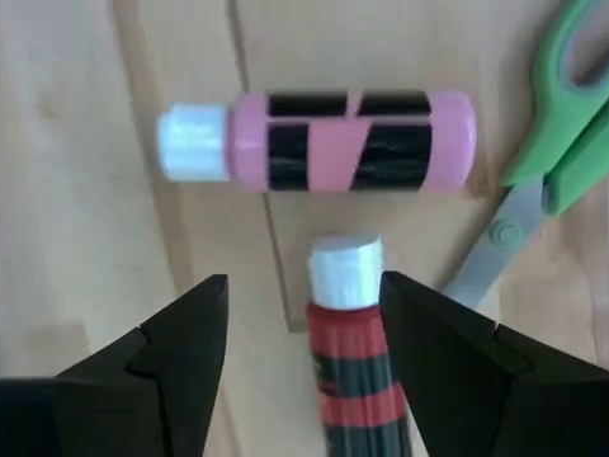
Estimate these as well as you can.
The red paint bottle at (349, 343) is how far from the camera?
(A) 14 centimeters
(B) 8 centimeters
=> (A) 14 centimeters
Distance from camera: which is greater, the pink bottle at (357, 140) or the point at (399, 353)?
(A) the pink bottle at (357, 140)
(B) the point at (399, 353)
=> (A) the pink bottle at (357, 140)
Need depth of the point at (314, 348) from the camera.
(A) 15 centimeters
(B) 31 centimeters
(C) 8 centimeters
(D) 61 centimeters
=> (A) 15 centimeters
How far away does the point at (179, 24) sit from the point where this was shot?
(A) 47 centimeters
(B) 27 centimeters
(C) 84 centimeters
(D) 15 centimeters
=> (D) 15 centimeters
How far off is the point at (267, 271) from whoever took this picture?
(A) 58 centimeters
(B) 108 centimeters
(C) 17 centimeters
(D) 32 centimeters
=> (C) 17 centimeters
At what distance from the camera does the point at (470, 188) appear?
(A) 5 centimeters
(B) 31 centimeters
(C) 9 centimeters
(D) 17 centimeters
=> (D) 17 centimeters
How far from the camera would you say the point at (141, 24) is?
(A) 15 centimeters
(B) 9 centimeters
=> (A) 15 centimeters
